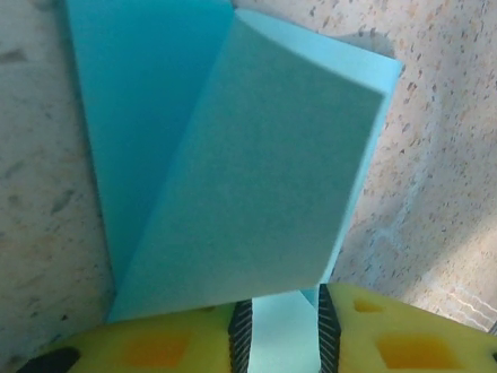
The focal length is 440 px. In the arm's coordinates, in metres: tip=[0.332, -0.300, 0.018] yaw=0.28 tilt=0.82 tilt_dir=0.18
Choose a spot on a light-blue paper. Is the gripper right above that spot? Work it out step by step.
Light-blue paper: pixel (236, 120)
Spot straight below the gripper: (266, 289)
Error right in the picture ≈ -0.006 m
Error up in the picture ≈ 0.044 m
Picture right, in the arm's axes = (cos(yaw), sin(yaw)) = (cos(0.28), sin(0.28)) = (0.961, 0.276)
Picture up, in the arm's axes = (-sin(yaw), cos(yaw)) = (-0.276, 0.961)
Move = error right × picture right + error up × picture up = -0.006 × (0.961, 0.276) + 0.044 × (-0.276, 0.961) = (-0.018, 0.041) m
Target = tip + move = (0.332, -0.300) + (-0.018, 0.041) = (0.314, -0.259) m
Distance to move = √((-0.018)² + 0.041²) = 0.045 m
Lined up (within 0.02 m)? 0.045 ≥ 0.02, so no
